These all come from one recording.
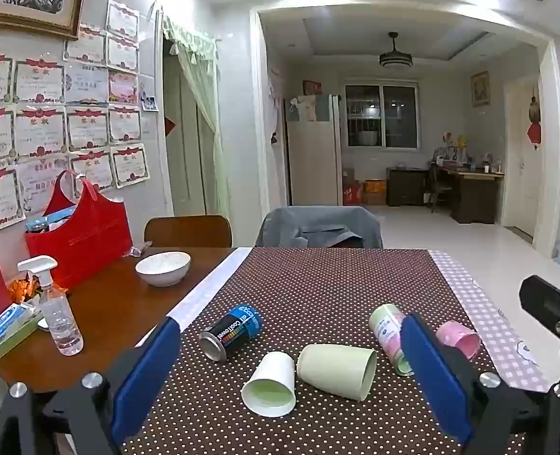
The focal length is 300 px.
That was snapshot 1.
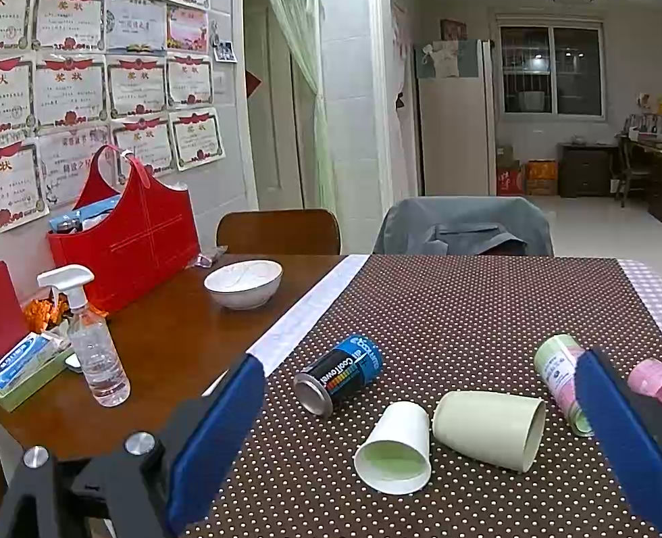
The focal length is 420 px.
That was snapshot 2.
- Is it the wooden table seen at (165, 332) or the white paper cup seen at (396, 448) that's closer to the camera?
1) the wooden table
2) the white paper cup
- 2
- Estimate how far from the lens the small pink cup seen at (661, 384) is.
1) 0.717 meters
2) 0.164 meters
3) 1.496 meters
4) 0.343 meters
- 4
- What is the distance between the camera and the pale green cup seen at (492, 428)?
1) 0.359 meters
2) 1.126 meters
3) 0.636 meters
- 1
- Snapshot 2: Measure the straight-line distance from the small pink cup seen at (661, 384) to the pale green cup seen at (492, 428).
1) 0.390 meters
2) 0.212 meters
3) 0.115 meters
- 2
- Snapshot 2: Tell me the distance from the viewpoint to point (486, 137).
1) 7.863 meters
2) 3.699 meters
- 2
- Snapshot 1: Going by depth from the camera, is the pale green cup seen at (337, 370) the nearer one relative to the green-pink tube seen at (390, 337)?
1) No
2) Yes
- 2
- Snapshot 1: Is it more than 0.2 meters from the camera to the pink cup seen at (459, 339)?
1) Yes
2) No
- 1
